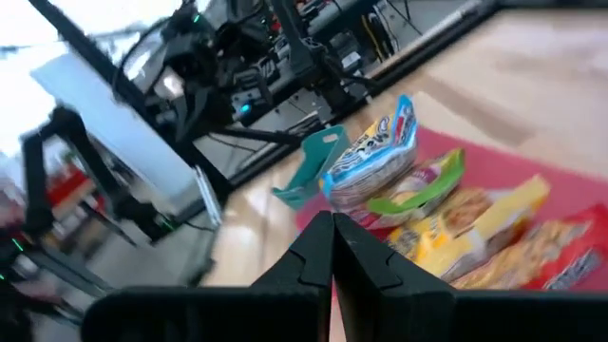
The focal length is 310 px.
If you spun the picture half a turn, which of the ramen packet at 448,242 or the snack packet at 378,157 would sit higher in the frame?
the ramen packet
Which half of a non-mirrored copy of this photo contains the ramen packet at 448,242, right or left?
right
